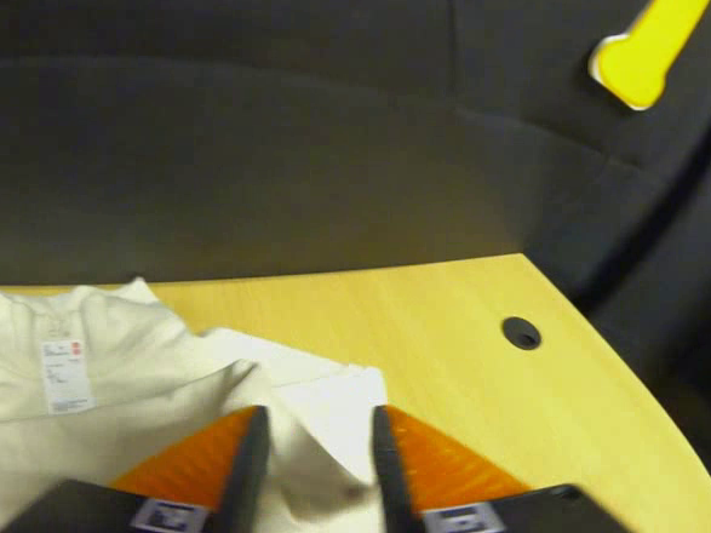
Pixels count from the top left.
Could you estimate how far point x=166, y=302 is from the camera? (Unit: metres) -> 0.319
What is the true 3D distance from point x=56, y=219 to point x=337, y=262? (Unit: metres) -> 0.258
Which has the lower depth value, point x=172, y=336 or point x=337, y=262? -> point x=172, y=336
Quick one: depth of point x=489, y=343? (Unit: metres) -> 0.394
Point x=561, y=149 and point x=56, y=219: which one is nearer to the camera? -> point x=56, y=219
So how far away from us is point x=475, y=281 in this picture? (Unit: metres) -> 0.466
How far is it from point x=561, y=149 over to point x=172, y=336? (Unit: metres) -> 0.404
